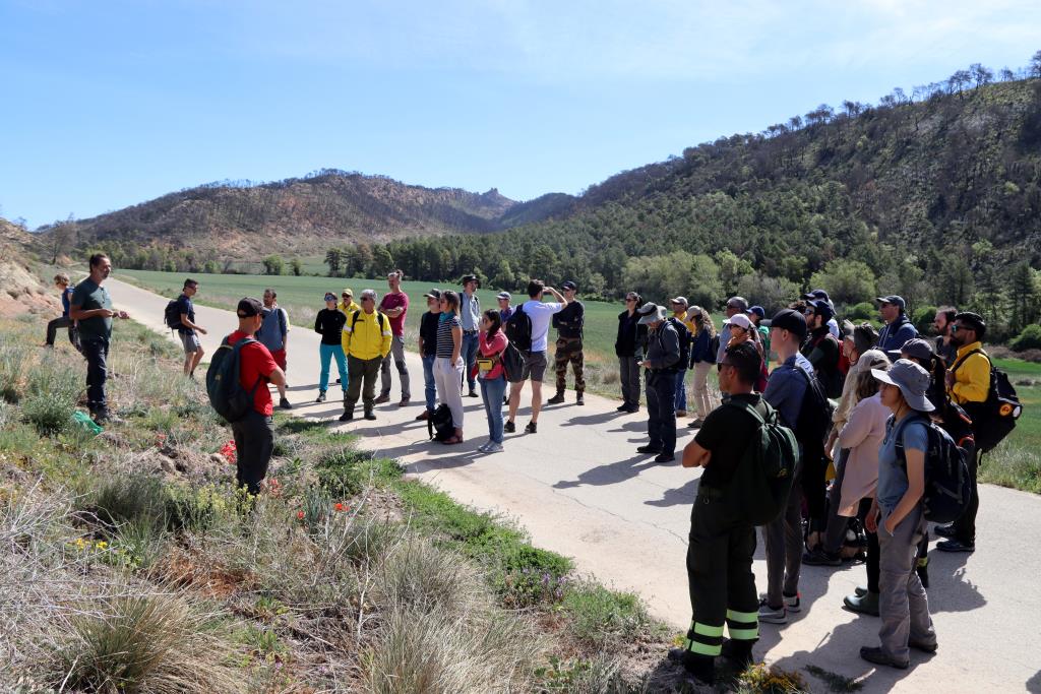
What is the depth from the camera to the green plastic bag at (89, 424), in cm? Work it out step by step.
Opposite edges: (73, 412), (101, 433)
Real size parallel to the image plane ≈ 38.1 cm
Size in the image = √((101 − 73)² + (433 − 412)²) = 35 px
Focal length ≈ 700 px
Depth = focal length × real size / size in the image = 700 × 38.1 / 35 = 762.0 cm
